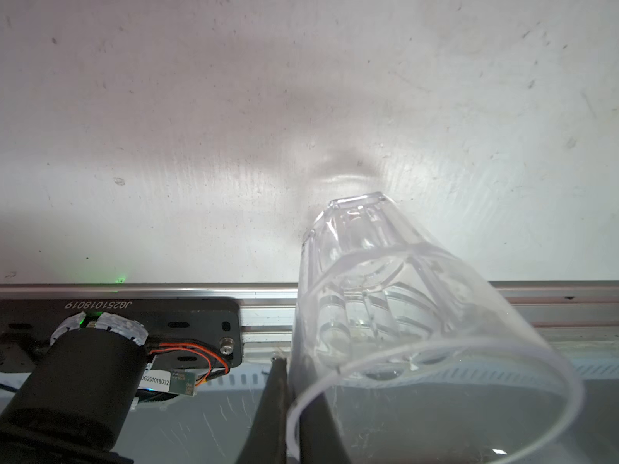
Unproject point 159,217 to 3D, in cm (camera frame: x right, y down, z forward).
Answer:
(-9.1, -0.8, 15.0)

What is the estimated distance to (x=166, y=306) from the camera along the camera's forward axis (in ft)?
0.591

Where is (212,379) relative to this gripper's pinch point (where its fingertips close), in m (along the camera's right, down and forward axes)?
(-0.071, 0.063, 0.110)

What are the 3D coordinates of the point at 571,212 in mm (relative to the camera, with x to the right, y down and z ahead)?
(172, -12, 185)

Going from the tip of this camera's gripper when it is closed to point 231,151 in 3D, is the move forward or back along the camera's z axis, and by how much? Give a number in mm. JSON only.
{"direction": "forward", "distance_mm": 40}

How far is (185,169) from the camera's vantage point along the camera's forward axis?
0.451ft

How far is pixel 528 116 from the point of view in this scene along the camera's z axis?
5.78 inches

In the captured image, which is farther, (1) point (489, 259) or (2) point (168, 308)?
(1) point (489, 259)

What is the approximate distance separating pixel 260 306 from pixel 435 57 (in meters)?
0.179

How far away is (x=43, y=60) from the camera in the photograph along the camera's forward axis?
105 mm

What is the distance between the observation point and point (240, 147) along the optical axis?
0.135 meters

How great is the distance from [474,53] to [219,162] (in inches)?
5.26

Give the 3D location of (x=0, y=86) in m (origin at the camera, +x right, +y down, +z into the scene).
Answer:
(-0.142, -0.062, 0.107)

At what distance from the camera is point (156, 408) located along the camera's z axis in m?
0.208

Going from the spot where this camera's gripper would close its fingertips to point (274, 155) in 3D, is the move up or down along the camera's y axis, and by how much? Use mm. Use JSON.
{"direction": "up", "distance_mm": 88}

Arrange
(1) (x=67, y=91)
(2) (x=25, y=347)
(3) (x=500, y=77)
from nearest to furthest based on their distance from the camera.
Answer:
(1) (x=67, y=91) → (3) (x=500, y=77) → (2) (x=25, y=347)

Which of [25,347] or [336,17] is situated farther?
[25,347]

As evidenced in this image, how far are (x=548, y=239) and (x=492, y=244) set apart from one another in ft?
0.133

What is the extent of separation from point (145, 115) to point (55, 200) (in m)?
0.076

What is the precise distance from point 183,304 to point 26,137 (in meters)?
0.124

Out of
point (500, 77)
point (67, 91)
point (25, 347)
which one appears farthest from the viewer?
point (25, 347)

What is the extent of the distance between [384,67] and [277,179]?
7.4 cm

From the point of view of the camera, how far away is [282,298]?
197 mm

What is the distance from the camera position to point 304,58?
0.118 meters

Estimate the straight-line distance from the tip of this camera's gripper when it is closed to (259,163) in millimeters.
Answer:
98

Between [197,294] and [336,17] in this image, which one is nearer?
[336,17]

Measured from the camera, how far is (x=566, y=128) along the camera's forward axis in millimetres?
153
